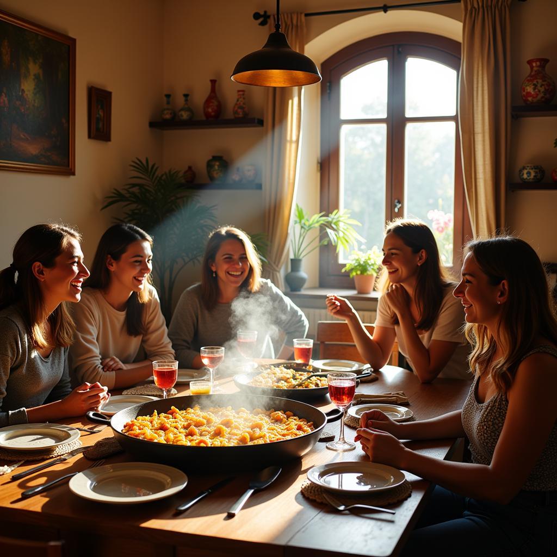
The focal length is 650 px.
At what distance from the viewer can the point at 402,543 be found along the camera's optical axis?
1.25 metres

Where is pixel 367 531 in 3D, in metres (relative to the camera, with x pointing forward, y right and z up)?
(1.25, 0.17, -0.49)

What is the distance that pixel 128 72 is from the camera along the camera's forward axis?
4785 millimetres

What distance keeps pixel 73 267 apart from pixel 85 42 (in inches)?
103

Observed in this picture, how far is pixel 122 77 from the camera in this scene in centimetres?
473

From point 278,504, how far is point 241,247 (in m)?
1.96

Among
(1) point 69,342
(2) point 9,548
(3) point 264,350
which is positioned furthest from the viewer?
(3) point 264,350

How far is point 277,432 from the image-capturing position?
1658 mm

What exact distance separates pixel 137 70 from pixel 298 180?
4.80 feet

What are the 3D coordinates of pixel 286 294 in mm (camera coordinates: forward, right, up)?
(4883, 63, -120)

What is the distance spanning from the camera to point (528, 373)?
5.14ft

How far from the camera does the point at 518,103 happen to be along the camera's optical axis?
14.1ft

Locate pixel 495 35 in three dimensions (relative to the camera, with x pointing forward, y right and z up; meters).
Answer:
(4.21, 1.40, 1.57)

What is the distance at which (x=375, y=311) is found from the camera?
468 centimetres

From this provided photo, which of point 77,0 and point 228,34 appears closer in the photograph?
point 77,0

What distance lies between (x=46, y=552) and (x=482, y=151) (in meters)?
3.86

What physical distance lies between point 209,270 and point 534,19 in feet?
9.03

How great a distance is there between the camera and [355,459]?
167cm

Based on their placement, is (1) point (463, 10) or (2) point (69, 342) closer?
(2) point (69, 342)

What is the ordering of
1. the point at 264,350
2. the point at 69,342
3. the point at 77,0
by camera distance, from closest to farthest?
the point at 69,342 < the point at 264,350 < the point at 77,0

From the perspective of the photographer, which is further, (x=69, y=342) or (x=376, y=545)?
(x=69, y=342)

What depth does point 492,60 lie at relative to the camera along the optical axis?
419cm

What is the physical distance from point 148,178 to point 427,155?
6.90 ft
